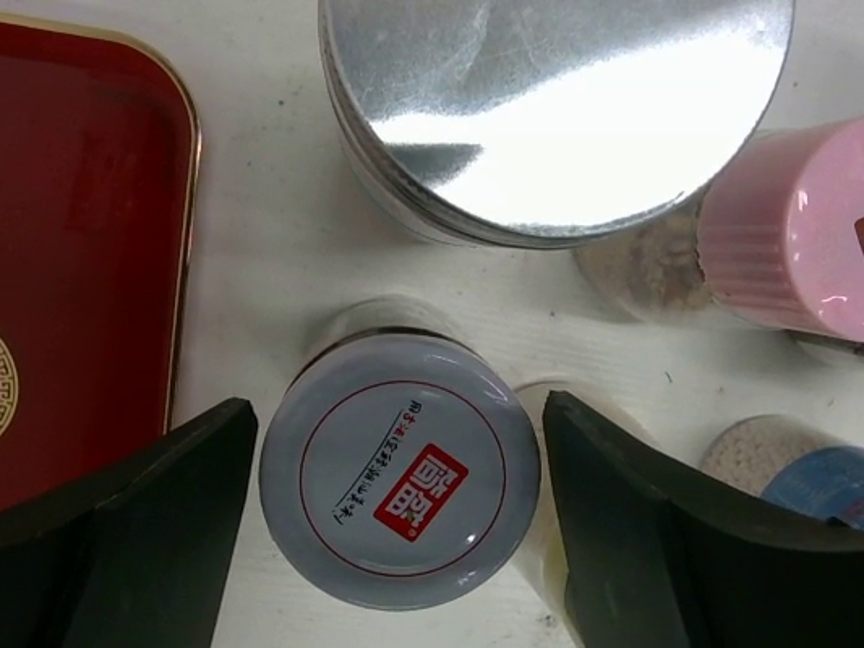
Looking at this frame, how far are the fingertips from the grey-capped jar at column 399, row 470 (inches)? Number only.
0.7
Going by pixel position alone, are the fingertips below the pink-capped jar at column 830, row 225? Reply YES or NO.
YES.
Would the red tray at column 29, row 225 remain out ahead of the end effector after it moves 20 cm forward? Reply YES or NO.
NO.
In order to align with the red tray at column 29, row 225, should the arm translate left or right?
left
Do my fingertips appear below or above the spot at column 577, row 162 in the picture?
Below.
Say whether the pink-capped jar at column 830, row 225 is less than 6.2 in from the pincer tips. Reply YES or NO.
YES.
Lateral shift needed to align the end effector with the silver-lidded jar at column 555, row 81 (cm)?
right by 2.1
